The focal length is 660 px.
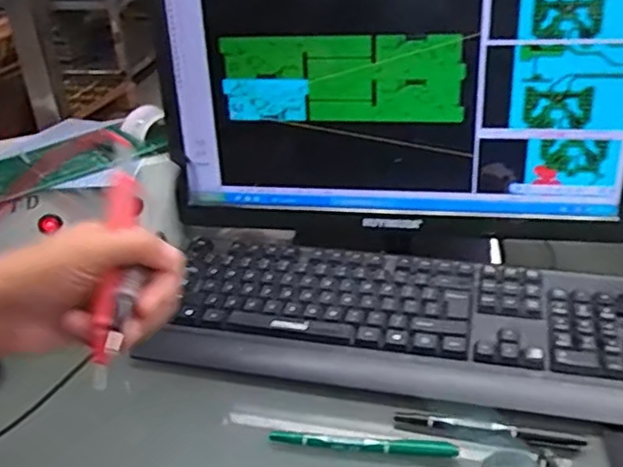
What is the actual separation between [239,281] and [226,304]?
1.52 inches

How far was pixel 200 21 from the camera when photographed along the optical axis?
0.63 m

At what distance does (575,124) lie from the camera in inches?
22.91

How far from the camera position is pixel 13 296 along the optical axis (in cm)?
34.5

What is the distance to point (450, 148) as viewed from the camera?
612 mm

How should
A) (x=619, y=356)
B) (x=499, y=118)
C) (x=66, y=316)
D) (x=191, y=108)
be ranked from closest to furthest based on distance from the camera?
(x=66, y=316), (x=619, y=356), (x=499, y=118), (x=191, y=108)

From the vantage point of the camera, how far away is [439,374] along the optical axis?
54.1 cm

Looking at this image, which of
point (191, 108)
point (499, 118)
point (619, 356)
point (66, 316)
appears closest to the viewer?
point (66, 316)

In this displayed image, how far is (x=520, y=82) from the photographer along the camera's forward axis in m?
0.58

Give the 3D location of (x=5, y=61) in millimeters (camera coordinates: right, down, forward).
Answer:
(-934, -526, 2046)

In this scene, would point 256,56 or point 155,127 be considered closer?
point 256,56

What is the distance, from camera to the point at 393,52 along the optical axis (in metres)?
0.59

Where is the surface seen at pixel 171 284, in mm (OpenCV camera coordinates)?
(-80, 29, 379)

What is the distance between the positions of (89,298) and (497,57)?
405 millimetres

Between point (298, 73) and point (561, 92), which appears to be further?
point (298, 73)

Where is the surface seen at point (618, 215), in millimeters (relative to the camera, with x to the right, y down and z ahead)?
(280, -16, 603)

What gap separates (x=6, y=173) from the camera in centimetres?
70.8

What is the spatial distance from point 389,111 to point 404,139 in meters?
0.03

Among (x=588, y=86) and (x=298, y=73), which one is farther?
(x=298, y=73)

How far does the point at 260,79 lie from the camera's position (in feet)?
2.07

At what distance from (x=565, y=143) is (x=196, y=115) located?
1.153 ft

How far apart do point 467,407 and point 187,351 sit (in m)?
0.24

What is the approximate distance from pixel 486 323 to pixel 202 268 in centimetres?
28.1
